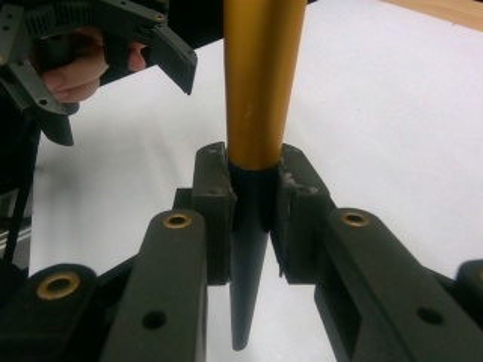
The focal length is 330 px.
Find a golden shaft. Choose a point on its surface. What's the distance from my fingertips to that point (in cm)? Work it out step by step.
Where the fingertips would meet: at (248, 200), depth: about 11.2 cm
Golden shaft: at (261, 21), depth: about 6.5 cm
Ahead = object depth - fingertip depth = 6.5 - 11.2 = -4.7 cm
Right of the fingertips: about -0.1 cm
Down from the fingertips: about -3.8 cm
Total distance = sqrt(ahead^2 + right^2 + down^2) = sqrt((-4.7)^2 + (-0.1)^2 + (-3.8)^2) = 6.0 cm
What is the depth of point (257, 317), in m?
0.20
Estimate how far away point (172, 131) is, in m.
0.35
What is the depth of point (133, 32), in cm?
20.1
